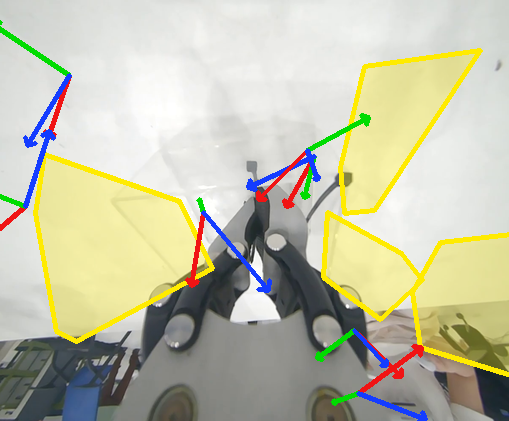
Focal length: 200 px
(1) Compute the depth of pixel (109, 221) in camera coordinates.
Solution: 5.9 in, roughly.
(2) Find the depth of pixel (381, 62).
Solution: It's about 2.9 in away.
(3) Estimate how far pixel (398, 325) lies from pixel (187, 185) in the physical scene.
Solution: Around 44.0 in.
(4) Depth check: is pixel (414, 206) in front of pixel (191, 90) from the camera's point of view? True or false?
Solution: False.
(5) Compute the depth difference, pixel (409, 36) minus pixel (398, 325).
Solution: Around -30.6 in, I think.
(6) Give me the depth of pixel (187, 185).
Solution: I'd estimate 4.9 in.
